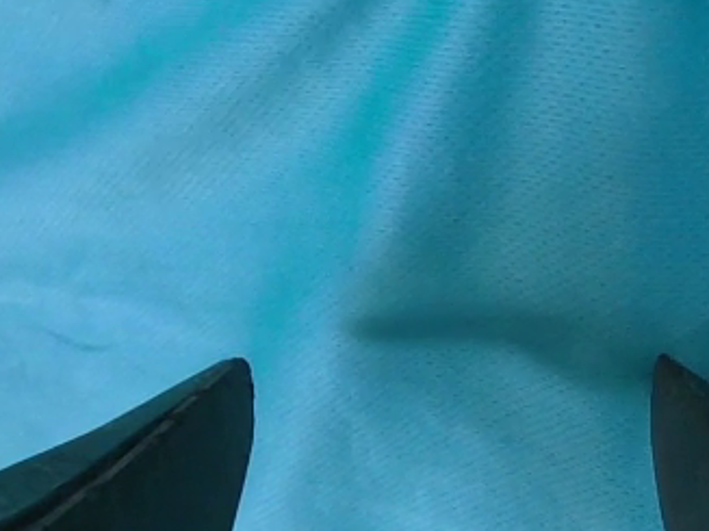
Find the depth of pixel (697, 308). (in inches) The camera is 5.3 inches from pixel (697, 308).
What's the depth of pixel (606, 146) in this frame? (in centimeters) Looks like 13.4 centimeters.
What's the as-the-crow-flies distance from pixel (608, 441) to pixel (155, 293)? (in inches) roughly 4.4 inches
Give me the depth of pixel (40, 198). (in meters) Estimated at 0.220 meters.
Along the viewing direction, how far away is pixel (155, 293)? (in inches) Somewhere near 8.3 inches.
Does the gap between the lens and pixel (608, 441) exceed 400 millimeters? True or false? false
